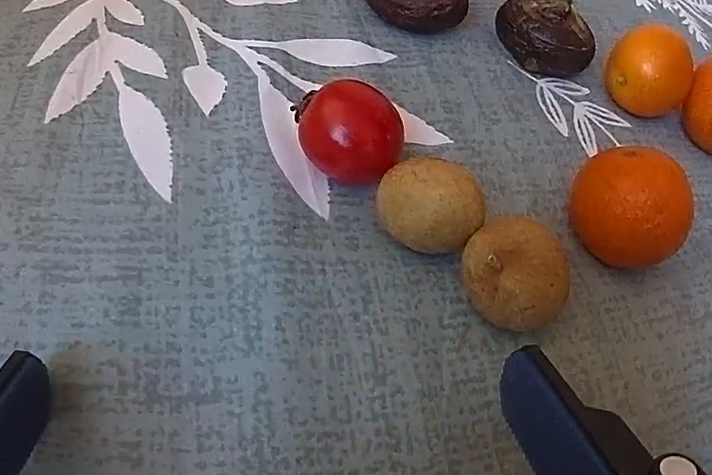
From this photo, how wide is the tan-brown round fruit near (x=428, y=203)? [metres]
Best guess: 0.028 m.

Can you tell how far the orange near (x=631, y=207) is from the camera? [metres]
I'd estimate 0.130 m.

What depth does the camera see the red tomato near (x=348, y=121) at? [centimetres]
Roughly 14.5 cm from the viewpoint.

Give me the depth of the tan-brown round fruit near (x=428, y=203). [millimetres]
134 mm, roughly.

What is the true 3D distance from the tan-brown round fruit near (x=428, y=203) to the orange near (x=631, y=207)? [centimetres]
Straight line: 6.0 cm.

